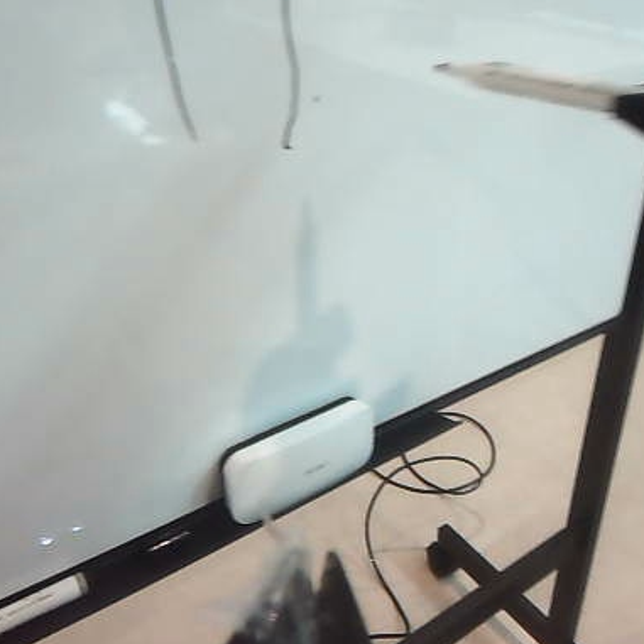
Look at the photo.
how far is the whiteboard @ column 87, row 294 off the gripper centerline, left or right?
left: 16.9 cm
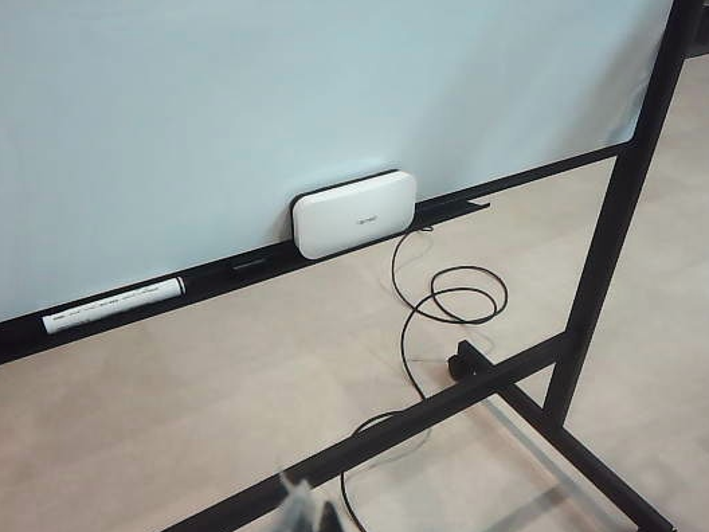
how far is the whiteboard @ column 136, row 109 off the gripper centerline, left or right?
left: 16.3 cm
